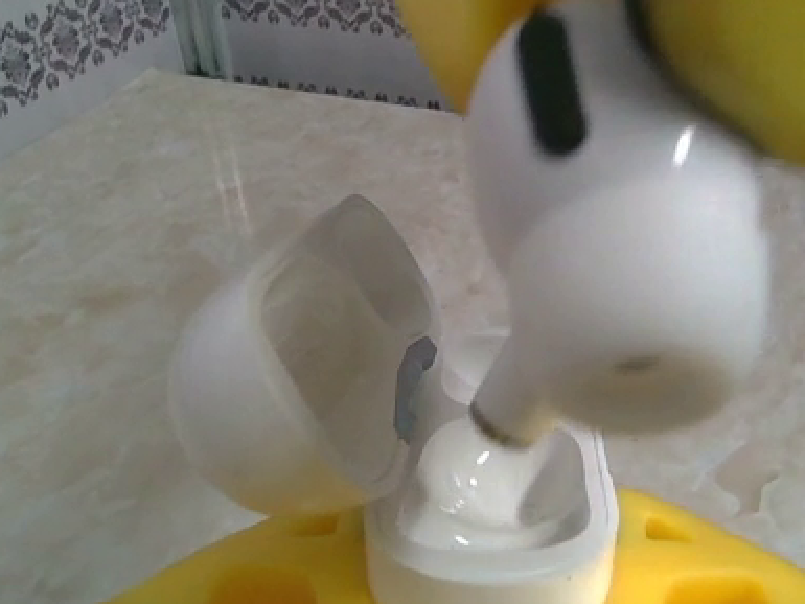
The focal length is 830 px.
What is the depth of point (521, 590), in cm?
6.0
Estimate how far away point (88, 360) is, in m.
0.489
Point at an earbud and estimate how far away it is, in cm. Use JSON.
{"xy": [617, 197], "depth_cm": 3.7}
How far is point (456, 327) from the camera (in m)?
0.510
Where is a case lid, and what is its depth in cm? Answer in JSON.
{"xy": [289, 452], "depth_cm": 6.0}
